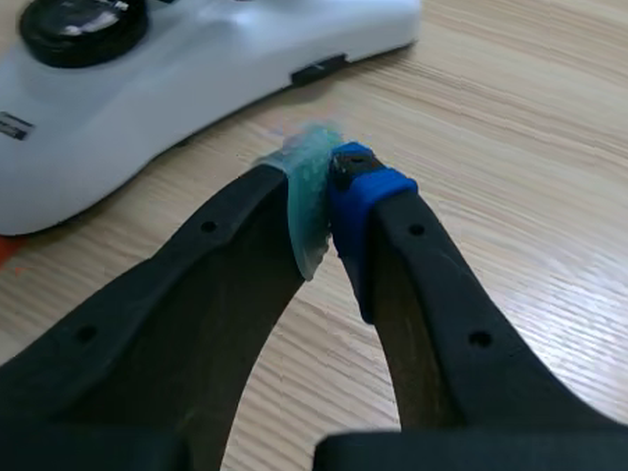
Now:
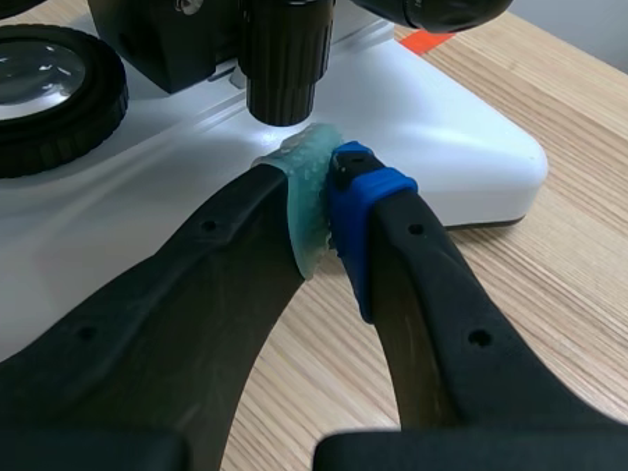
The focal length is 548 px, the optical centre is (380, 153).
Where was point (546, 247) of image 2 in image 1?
[434, 57]
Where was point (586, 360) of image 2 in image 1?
[468, 111]
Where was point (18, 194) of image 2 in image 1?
[112, 71]
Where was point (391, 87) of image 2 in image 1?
out of view
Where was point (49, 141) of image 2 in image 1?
[120, 36]
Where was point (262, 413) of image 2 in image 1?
hidden
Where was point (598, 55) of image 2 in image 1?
out of view
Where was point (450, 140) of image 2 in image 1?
out of view
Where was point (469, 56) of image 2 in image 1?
out of view
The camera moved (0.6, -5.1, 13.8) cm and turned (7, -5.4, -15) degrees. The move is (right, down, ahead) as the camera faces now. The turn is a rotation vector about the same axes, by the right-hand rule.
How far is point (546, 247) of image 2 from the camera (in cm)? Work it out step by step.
In image 1: (434, 57)
Lens distortion: small
With the camera's turn undone = (434, 57) rotated by (-7, 5.4, 15) degrees = (500, 147)
Disparity in y = 147 - 247 = -100 px
Pixels from centre = 147 - 153 = -6 px
Depth = (focal length × move down - pixels from centre × move ahead) / disparity = (548 × (-5.1) - (-6) × 13.8) / (-100) = (-2794.8 - (-82.8)) / (-100) = -2712 / (-100) = 27.1 cm
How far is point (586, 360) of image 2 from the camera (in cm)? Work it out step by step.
In image 1: (468, 111)
Lens distortion: small
With the camera's turn undone = (468, 111) rotated by (-7, 5.4, 15) degrees = (521, 209)
Disparity in y = 209 - 360 = -151 px
Pixels from centre = 209 - 153 = 56 px
Depth = (focal length × move down - pixels from centre × move ahead) / disparity = (548 × (-5.1) - 56 × 13.8) / (-151) = (-2794.8 - 772.8) / (-151) = -3567.6 / (-151) = 23.6 cm
